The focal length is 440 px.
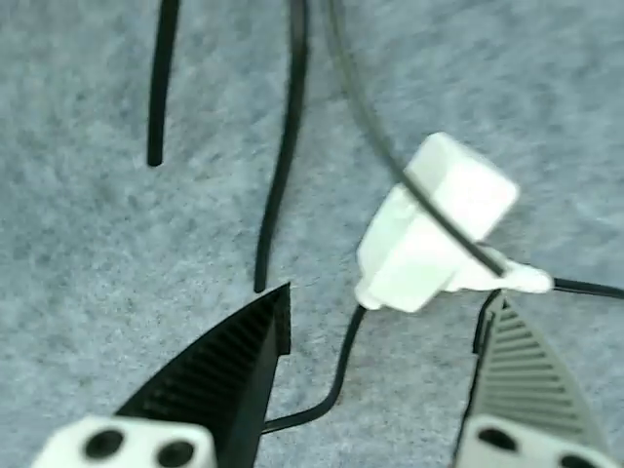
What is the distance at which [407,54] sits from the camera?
4.74 inches

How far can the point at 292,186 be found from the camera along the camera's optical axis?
0.466ft

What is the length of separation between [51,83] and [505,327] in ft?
0.446

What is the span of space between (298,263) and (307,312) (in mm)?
24

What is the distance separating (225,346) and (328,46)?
0.082m

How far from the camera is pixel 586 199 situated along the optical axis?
0.149 meters

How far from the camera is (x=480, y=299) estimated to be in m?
0.171

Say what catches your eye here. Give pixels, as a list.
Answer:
- loose plug (429,235)

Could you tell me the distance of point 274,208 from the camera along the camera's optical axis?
14.5cm

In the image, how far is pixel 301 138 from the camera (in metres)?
0.133

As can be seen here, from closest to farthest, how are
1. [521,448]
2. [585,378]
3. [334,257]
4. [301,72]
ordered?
[521,448] < [301,72] < [334,257] < [585,378]

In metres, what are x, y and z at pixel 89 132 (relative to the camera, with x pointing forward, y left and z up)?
(0.131, 0.064, 0.029)

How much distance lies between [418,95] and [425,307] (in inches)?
3.31

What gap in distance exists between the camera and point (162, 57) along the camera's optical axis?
0.393 ft

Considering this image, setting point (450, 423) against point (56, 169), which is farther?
point (450, 423)

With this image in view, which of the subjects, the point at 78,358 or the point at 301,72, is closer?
the point at 301,72

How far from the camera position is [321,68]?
0.122m

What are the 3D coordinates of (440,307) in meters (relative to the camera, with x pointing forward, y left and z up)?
(0.173, -0.053, -0.031)
